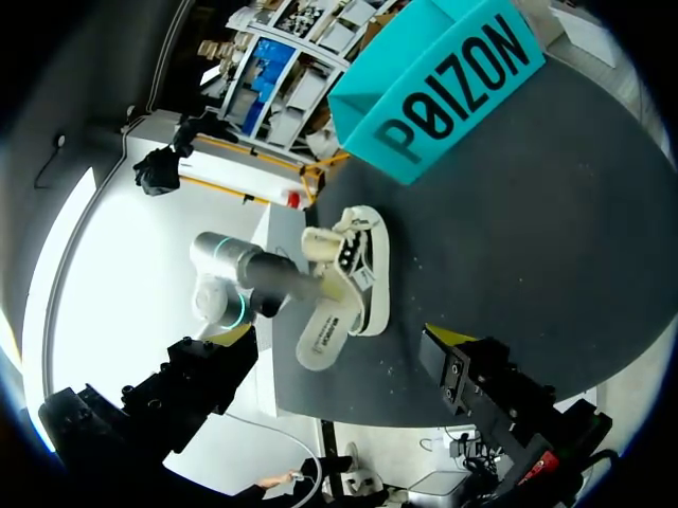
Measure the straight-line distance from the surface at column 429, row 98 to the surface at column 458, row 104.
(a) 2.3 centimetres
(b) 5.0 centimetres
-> b
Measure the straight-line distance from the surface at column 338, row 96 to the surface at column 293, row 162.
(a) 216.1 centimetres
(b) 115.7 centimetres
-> a
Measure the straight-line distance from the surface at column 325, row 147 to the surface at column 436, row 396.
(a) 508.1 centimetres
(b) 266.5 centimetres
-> b
